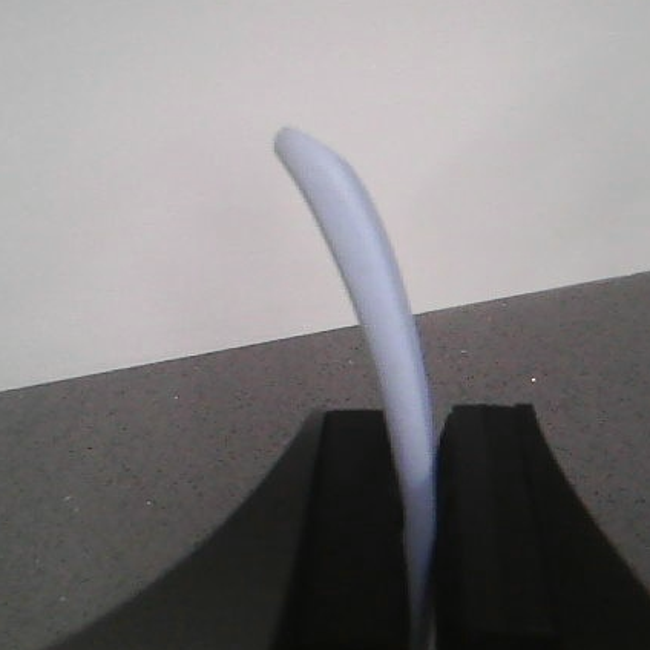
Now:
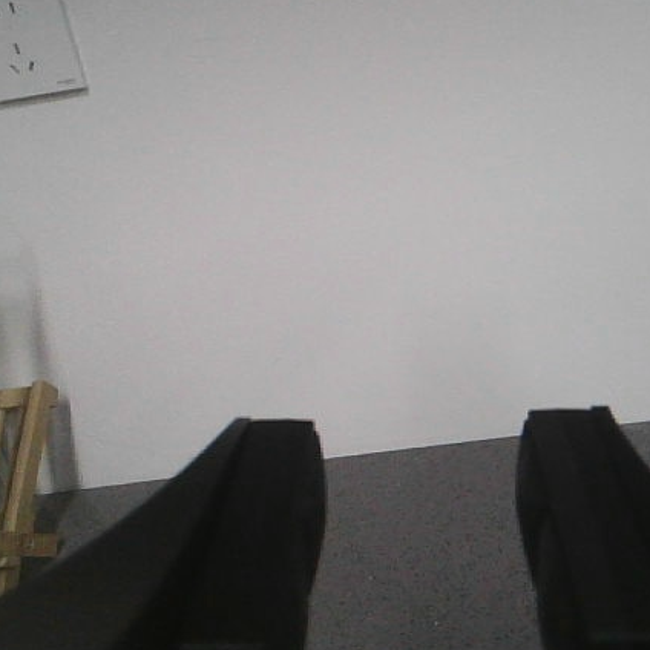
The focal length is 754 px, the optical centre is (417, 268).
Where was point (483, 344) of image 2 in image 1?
[262, 248]
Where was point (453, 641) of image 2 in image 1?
hidden
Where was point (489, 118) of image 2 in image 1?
[258, 4]
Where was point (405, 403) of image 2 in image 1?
[179, 312]
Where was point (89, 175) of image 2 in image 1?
out of view
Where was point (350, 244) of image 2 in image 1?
[101, 144]
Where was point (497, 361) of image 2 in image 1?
[277, 264]
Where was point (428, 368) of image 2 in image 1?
[203, 275]
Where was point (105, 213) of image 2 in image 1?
out of view
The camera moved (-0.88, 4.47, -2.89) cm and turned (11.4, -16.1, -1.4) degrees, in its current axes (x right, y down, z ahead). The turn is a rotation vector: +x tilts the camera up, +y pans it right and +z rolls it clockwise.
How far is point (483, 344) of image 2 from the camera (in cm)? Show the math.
Match in image 1: (262, 248)
Lens distortion: small
Without the rotation = (262, 248) rotated by (-11.4, 16.1, 1.4) degrees = (475, 398)
Disparity in y = 398 − 344 = 54 px
Pixels from centre = 398 − 268 = 130 px
Depth = (focal length × move down − pixels from centre × move ahead) ÷ disparity = (754 × 4.47 − 130 × (-2.89)) ÷ 54 = (3370.38 − (-375.7)) ÷ 54 = 3746.08 ÷ 54 = 69.4 cm
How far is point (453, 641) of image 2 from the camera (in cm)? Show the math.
Match in image 1: hidden, so can't triangulate
Depth by eye ≈ 49.9 cm
